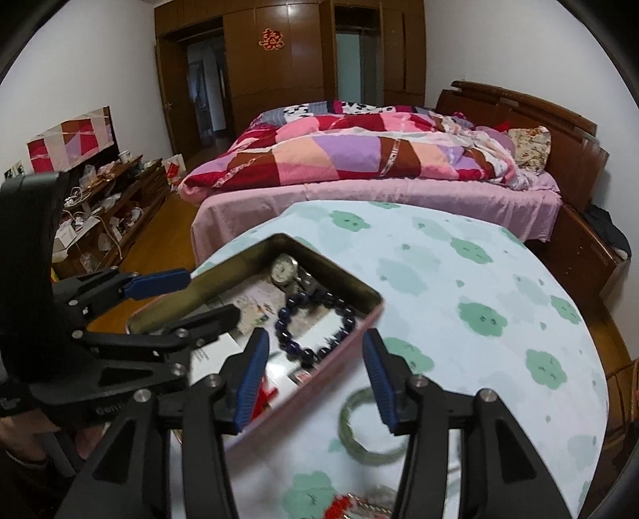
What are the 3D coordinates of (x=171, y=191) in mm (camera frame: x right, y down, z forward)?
(-1441, -839, 2119)

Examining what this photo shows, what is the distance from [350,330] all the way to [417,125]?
1.291 metres

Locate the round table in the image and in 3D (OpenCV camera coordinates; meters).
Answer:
(499, 288), at (0.245, 0.020, 0.250)

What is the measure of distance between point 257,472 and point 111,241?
1766mm

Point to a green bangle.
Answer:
(372, 435)

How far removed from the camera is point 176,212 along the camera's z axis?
5.817ft

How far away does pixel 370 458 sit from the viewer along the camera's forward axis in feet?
0.468

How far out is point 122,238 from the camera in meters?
1.352

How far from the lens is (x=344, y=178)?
836 mm

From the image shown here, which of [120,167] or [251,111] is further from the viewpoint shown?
[251,111]

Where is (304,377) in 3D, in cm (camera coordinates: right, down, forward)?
(-0.7, 9.0, 19.7)

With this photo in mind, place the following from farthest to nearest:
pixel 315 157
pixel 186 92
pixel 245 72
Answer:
pixel 186 92
pixel 245 72
pixel 315 157

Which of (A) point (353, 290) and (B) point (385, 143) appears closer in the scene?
(A) point (353, 290)

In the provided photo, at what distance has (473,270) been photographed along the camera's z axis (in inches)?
10.91

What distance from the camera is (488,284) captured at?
0.257 metres

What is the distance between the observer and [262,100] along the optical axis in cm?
253.4

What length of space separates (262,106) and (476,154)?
2.708 meters

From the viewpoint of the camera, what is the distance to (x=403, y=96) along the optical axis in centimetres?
251.9

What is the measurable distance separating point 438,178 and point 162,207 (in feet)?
7.025
